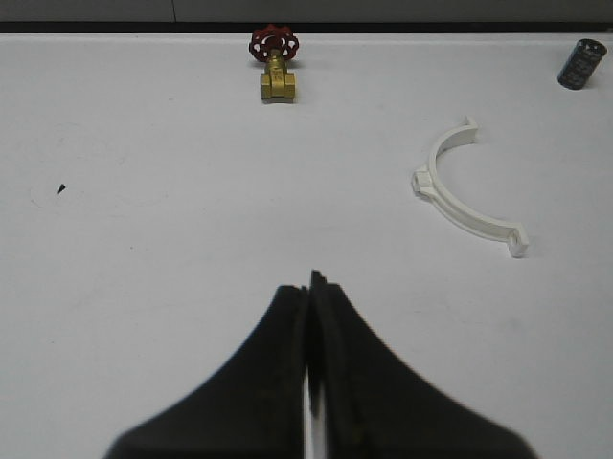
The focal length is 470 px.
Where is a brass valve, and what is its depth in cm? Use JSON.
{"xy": [273, 45], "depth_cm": 49.3}
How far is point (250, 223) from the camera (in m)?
0.39
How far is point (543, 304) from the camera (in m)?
0.36
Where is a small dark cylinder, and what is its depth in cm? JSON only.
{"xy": [588, 52], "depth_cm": 48.7}
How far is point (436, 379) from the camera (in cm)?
31.8
